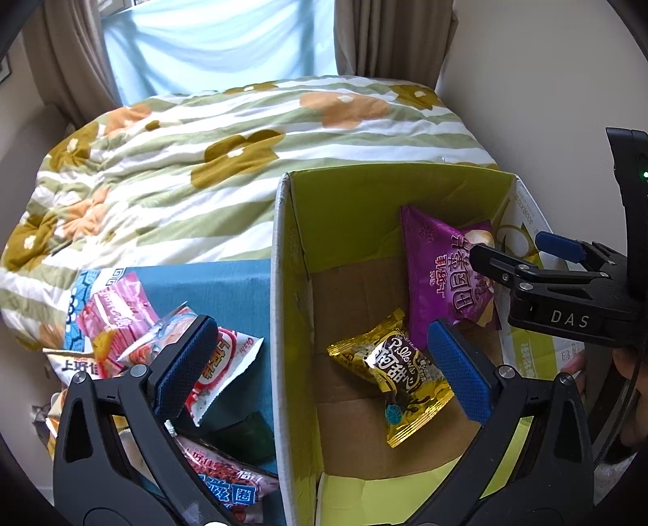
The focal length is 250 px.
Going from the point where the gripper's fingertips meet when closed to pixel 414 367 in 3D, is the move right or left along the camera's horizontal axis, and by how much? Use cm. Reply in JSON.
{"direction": "right", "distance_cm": 8.0}

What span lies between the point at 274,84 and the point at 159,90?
29.37 inches

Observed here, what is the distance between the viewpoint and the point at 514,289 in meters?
0.102

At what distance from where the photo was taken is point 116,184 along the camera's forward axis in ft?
2.138

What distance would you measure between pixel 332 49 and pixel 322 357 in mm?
1421

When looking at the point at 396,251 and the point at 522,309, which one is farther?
the point at 396,251

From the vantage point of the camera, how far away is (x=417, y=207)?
9.16 inches

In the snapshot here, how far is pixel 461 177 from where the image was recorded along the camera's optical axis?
8.36 inches

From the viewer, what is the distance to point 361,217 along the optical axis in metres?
0.241

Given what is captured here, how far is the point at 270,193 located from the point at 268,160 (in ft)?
0.417

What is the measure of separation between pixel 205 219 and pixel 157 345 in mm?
418

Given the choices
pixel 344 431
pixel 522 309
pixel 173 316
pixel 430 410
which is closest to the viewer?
pixel 522 309

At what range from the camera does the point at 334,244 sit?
26.3 centimetres

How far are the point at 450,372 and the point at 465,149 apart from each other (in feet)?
2.720

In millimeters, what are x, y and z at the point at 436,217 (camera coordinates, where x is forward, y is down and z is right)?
(243, -33, 118)

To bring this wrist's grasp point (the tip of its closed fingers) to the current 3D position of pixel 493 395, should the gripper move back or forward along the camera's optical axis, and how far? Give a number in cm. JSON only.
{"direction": "back", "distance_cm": 7.3}

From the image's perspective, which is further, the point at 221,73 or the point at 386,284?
the point at 221,73

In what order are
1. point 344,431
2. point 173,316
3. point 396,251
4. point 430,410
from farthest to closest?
point 396,251 > point 173,316 > point 344,431 > point 430,410

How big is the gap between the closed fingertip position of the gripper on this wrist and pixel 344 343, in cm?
11.9

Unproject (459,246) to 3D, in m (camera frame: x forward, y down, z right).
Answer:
(0.196, -0.002, 0.118)

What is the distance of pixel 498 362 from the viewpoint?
218mm

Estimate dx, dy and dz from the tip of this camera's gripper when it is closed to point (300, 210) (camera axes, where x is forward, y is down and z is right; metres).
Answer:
(0.092, -0.069, -0.021)

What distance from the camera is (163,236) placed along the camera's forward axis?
534 millimetres

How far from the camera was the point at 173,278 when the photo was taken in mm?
299

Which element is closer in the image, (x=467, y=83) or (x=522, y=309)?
(x=522, y=309)

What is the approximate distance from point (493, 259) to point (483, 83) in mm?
1080

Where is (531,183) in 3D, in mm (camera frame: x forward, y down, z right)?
(619, -229, 719)
